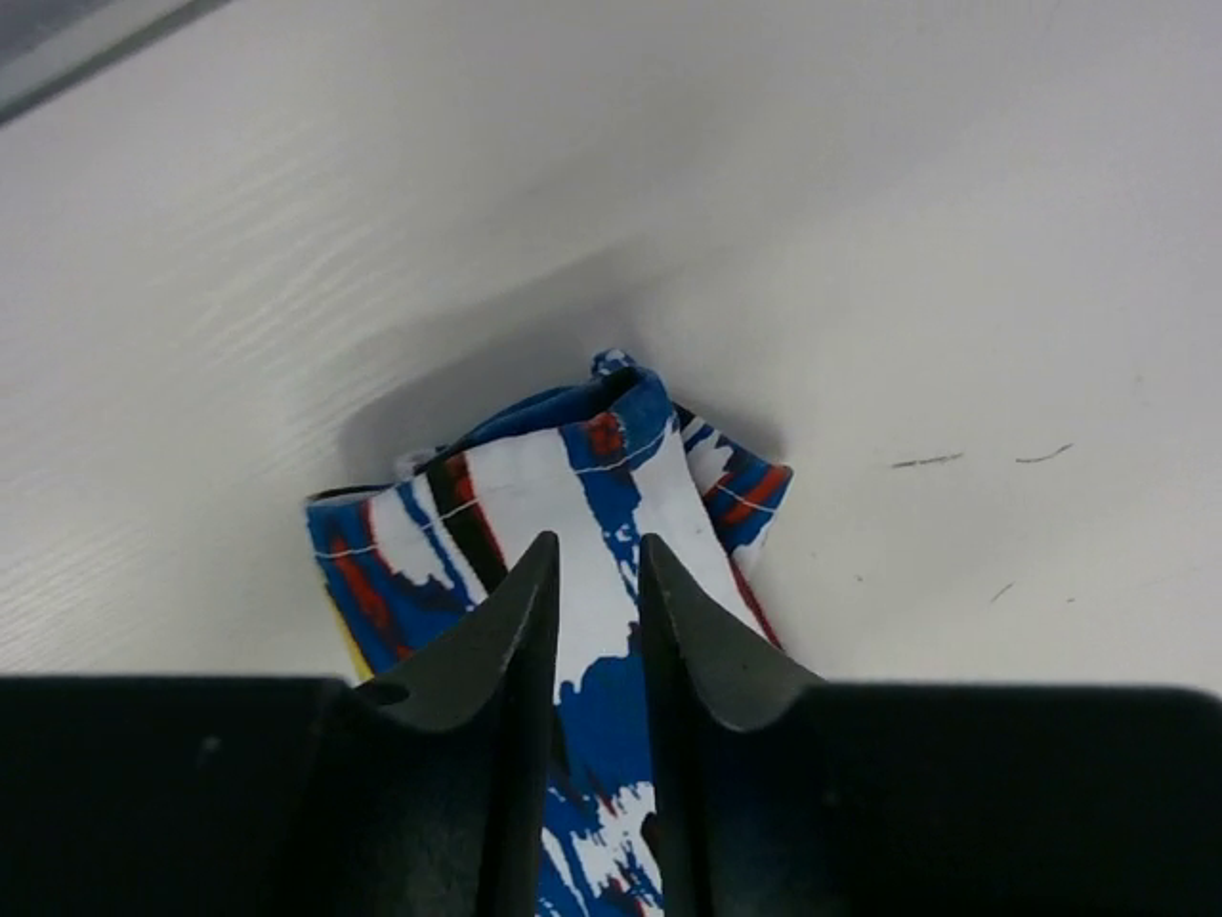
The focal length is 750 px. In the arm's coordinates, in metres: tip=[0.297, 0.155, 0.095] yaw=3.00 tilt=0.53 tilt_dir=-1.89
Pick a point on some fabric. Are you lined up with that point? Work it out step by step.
Fabric: pixel (600, 463)
Where the gripper would land: (575, 457)
Gap right in the image ≈ 0.007 m
Gap up in the image ≈ -0.002 m
Image right, in the arm's axes = (cos(yaw), sin(yaw)) = (cos(3.00), sin(3.00)) = (-0.990, 0.141)
Image up, in the arm's axes = (-sin(yaw), cos(yaw)) = (-0.141, -0.990)
Move = gap right * image right + gap up * image up = 0.007 * (-0.990, 0.141) + (-0.002) * (-0.141, -0.990) = (-0.007, 0.003) m
New position = tip + move = (0.297, 0.155) + (-0.007, 0.003) = (0.290, 0.158) m
Distance to move = sqrt((-0.007)^2 + 0.003^2) = 0.008 m
Lined up (within 0.02 m)? 0.008 < 0.02, so yes
